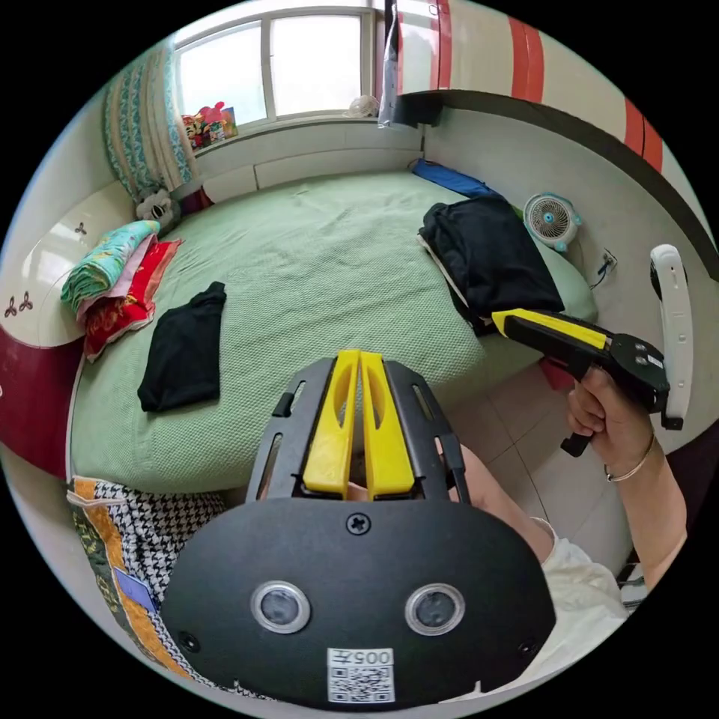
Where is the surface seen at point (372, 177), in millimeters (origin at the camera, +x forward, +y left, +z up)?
(1127, -68, 1321)

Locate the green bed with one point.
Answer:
(314, 255)

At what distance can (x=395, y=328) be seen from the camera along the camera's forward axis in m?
0.46

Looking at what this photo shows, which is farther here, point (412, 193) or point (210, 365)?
point (412, 193)

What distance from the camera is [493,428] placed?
815mm

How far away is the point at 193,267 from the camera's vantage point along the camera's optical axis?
635mm

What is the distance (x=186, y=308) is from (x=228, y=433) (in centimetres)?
40.0

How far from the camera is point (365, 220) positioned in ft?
2.35

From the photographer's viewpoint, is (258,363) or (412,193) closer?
(258,363)

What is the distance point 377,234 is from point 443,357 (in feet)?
1.69

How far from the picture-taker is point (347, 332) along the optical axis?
459 millimetres

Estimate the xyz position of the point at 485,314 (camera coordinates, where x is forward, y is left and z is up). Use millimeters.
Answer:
(398, -261, 110)

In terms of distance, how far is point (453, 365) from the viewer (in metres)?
0.42

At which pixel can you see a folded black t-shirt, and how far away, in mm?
(183, 348), 407 mm

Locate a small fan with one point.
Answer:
(552, 219)

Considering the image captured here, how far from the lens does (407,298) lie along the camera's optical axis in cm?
50.1

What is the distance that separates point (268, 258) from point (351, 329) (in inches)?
16.33

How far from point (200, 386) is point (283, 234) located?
2.040 ft

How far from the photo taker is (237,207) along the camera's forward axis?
953 mm
